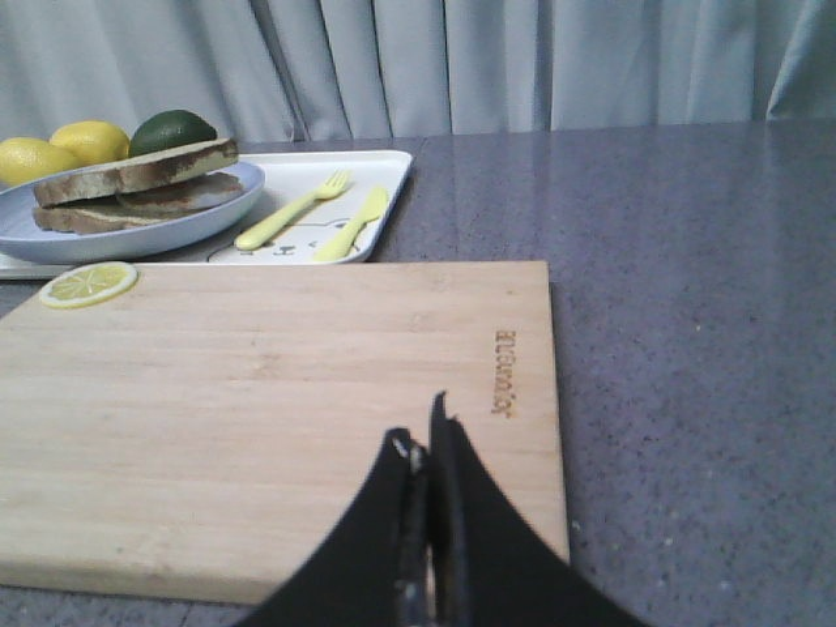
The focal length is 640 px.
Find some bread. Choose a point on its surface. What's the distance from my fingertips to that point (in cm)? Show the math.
Where the fingertips would meet: at (430, 475), depth ≈ 11.7 cm
Bread: at (178, 163), depth ≈ 46.5 cm
Forward = object depth - fingertip depth = 46.5 - 11.7 = 34.8 cm
Right of the fingertips ≈ -17.2 cm
Down from the fingertips ≈ -12.9 cm
Straight-line distance = √(forward² + right² + down²) = √(34.8² + (-17.2)² + (-12.9)²) = 40.9 cm
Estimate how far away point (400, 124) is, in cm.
74.5
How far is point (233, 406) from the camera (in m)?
0.297
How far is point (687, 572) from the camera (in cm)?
22.1
